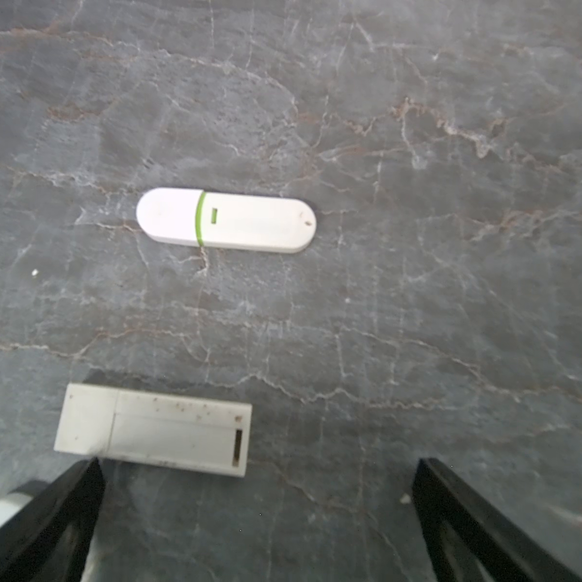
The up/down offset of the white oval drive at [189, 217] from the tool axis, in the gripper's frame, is 60 millimetres up.
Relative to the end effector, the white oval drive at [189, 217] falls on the left.
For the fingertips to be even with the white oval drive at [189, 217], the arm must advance 44 millimetres.
